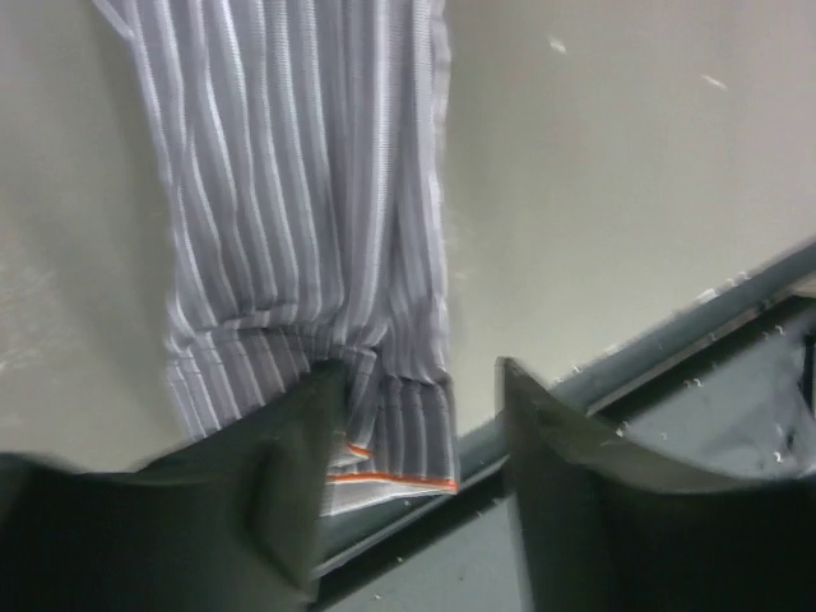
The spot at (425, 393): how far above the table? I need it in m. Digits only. 0.028
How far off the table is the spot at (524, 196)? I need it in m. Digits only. 0.000
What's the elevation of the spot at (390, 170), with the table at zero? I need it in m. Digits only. 0.023
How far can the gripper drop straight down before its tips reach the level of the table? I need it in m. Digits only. 0.022
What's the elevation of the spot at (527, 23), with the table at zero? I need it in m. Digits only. 0.000
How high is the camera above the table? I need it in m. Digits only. 0.147
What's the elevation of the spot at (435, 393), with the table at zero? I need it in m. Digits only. 0.029
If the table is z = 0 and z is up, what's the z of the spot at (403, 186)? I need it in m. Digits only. 0.022
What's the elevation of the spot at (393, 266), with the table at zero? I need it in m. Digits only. 0.020
